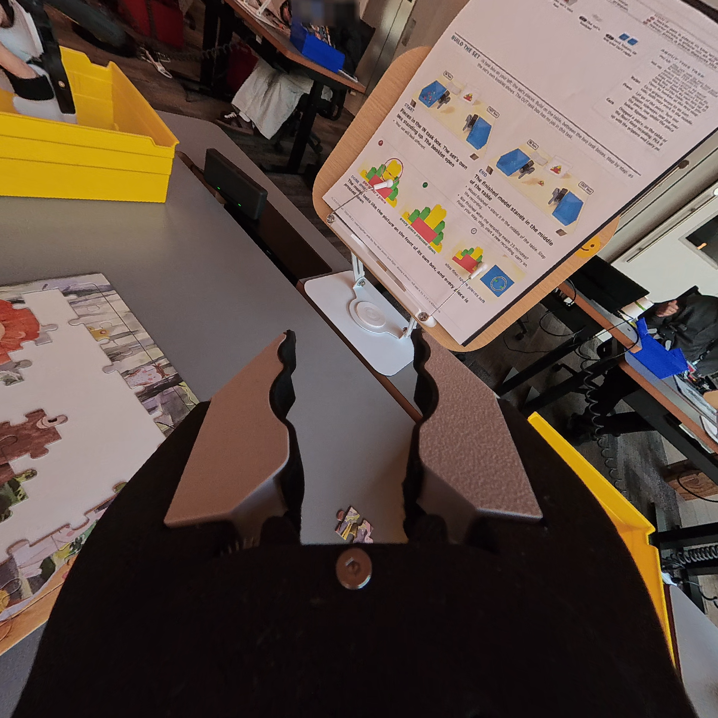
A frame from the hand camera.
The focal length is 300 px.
Depth order question: does the spot at [550, 497] come after the half-built picture puzzle at [77, 388] going away from the camera?
Answer:
No
Give the depth of the spot at [272, 115] relative to the camera. (Unit: mm) No need to be exact.
Answer:
2306 mm
Who's farther from the camera here, the grey worktop at [217, 248] or the spot at [704, 5]?
Answer:
The grey worktop at [217, 248]
What's the distance from my viewpoint to the white stand at [373, 330]? (Unit: mm) No need to be exact.
Answer:
535 mm
Depth reading at the grey table at [194, 241]? (Unit: mm) No need to be exact.
Answer:
468 mm
Which one's further back, the spot at [686, 281] or the spot at [174, 347]?
Answer:
The spot at [686, 281]
For this image, is the camera closer to the spot at [669, 182] or not, when compared with the spot at [615, 503]?
Answer:
No
